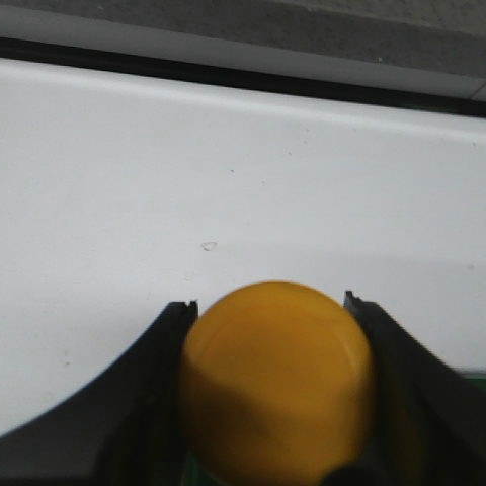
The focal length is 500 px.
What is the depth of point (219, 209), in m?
0.329
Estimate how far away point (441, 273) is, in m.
0.338
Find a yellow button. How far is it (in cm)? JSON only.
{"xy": [277, 374], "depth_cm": 9.4}
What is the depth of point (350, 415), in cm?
9.4
